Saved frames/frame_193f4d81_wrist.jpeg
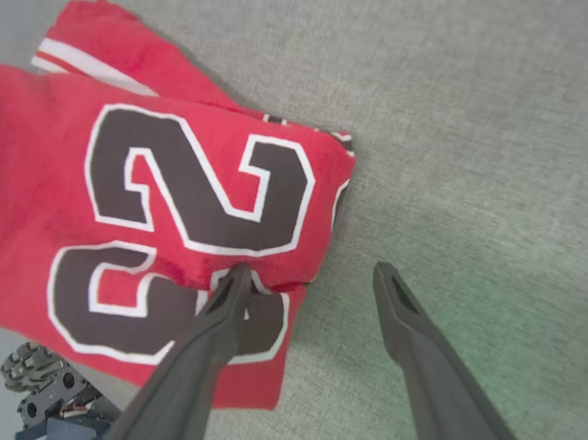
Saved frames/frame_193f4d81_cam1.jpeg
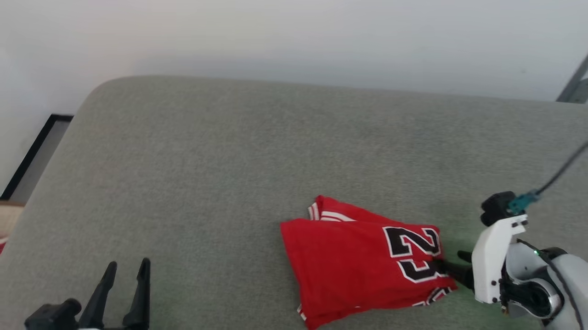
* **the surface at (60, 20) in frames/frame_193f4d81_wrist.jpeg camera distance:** 0.154 m
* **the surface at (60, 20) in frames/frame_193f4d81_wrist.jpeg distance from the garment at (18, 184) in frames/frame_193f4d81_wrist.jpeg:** 0.104 m
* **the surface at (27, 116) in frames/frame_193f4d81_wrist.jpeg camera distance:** 0.112 m
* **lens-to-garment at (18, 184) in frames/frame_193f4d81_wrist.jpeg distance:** 0.108 m
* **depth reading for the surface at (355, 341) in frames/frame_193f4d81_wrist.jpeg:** 0.127 m
